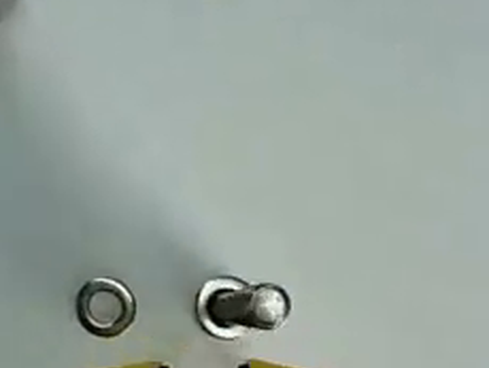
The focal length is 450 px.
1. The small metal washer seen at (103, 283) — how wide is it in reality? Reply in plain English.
Around 1.9 cm, I'd say.
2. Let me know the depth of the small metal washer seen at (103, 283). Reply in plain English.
Close to 14.0 cm.
